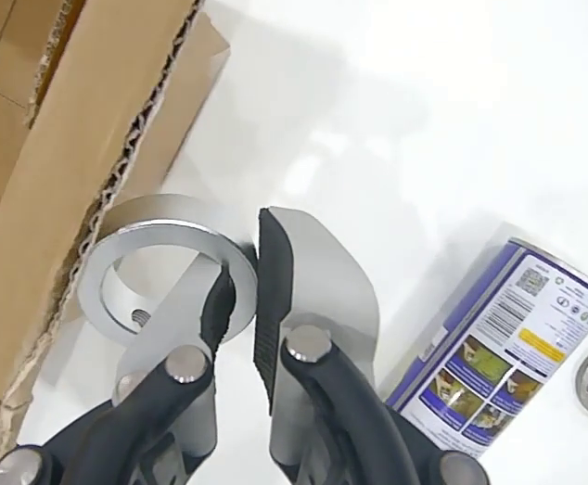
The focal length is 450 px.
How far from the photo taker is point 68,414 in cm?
39.1

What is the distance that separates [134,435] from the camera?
71mm

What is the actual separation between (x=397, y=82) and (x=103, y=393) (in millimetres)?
344

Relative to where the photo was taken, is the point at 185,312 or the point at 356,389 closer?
the point at 356,389

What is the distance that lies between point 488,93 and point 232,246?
0.827 feet

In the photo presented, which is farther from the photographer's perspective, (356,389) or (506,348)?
(506,348)

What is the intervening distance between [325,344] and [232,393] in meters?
0.304

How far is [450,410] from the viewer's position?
10.73 inches

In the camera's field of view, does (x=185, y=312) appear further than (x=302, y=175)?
No

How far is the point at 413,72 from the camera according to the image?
302mm

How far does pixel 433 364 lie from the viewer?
0.926 feet

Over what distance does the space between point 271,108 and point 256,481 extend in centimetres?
29.4

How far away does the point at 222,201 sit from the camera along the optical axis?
0.339 metres

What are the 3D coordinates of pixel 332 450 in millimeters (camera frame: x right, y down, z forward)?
(6, 35, 78)

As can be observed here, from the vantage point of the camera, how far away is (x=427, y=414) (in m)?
0.278

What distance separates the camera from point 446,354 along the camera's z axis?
0.279m

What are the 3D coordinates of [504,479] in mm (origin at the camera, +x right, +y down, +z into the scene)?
(149, 170, 332)
